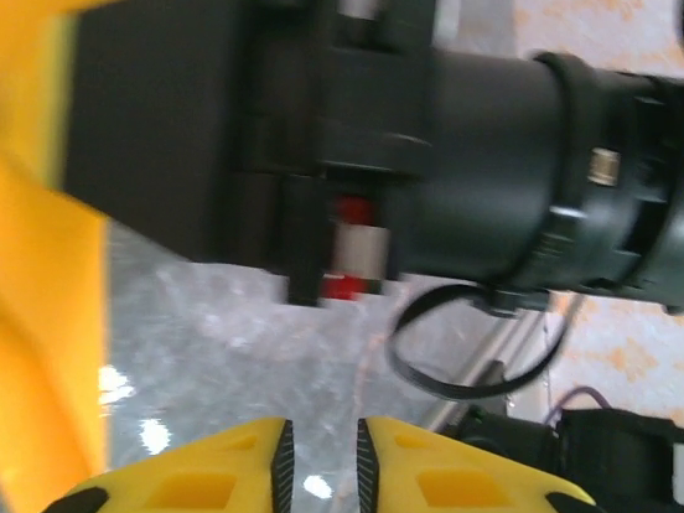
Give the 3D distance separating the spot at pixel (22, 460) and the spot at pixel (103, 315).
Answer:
Roughly 4.4 centimeters.
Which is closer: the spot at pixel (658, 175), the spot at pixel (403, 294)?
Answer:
I'd say the spot at pixel (658, 175).
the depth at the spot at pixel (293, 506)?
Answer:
Roughly 22.7 centimeters from the viewpoint.
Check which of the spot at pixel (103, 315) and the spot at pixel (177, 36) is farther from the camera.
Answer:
The farther one is the spot at pixel (103, 315).
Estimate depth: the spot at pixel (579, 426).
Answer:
It's about 33.9 centimeters away.
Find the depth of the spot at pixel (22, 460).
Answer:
Estimated at 12.7 centimeters.
